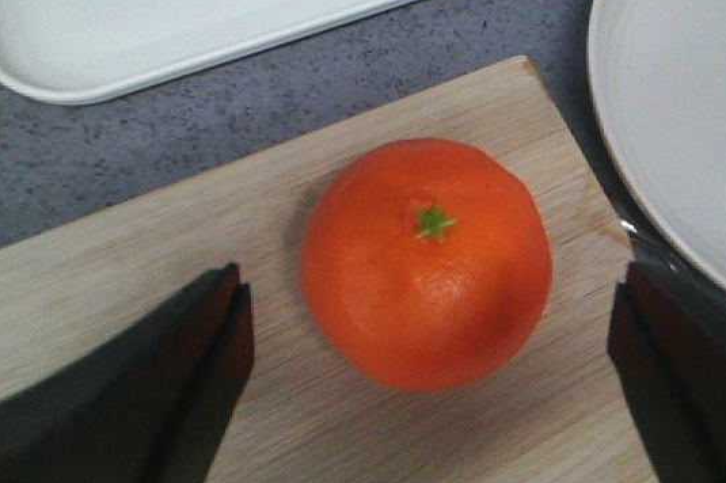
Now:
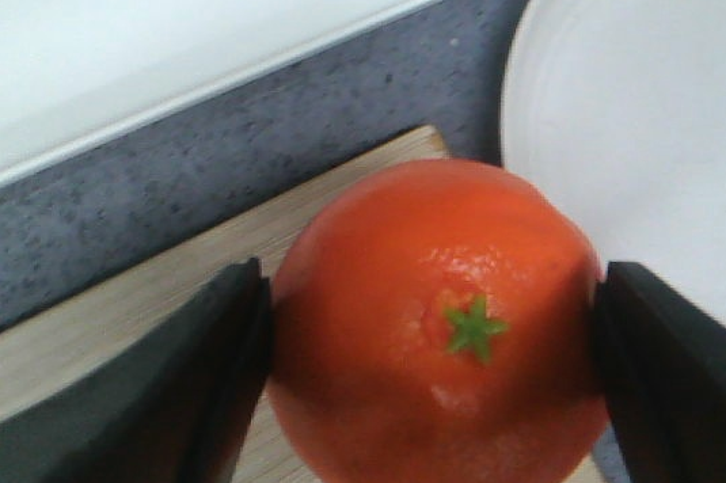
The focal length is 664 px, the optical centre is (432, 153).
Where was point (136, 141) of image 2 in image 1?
[277, 58]
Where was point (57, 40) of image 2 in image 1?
out of view
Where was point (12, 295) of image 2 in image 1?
[174, 167]
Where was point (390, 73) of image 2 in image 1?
[486, 20]
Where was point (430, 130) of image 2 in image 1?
[524, 59]
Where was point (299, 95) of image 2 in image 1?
[410, 32]
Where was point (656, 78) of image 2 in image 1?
[720, 37]
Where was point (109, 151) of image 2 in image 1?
[255, 64]
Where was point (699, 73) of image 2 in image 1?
out of view
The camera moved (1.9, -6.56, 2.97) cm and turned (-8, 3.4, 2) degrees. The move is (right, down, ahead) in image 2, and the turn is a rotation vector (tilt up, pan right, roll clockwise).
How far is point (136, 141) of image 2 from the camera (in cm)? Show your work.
In image 1: (277, 58)
Lens distortion: small
With the camera's turn undone = (277, 58) rotated by (8, -3.4, -2) degrees = (224, -35)
Parallax in y = -35 - 141 = -176 px
Pixels from centre = -35 - 153 = -188 px
Depth = (focal length · move down - pixels from centre · move ahead) / parallax = (664 · (-6.56) - (-188) · 2.97) / (-176) = (-4355.84 - (-558.36)) / (-176) = -3797.48 / (-176) = 21.6 cm
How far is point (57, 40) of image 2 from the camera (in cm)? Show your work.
In image 1: out of view, so can't triangulate
Estimated depth ≈ 21.5 cm
